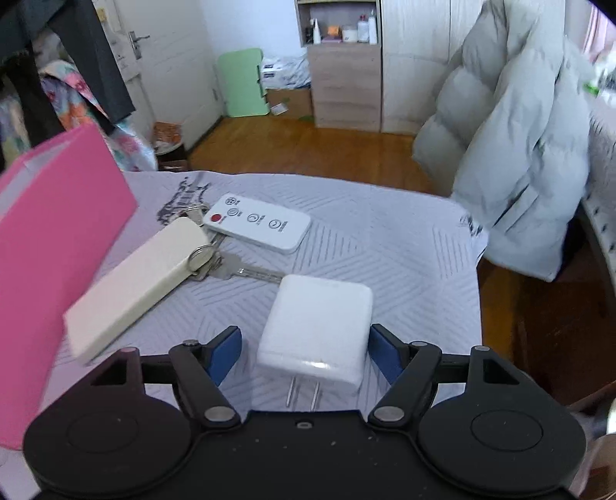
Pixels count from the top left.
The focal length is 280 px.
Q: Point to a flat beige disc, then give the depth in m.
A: I can't tell, because I don't see any flat beige disc.
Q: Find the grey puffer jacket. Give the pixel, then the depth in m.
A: (511, 154), 0.384 metres
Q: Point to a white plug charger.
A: (319, 319)
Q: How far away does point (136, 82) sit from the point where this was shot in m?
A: About 1.210 metres.
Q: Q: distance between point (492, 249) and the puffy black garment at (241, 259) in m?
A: There isn't a puffy black garment in this view.
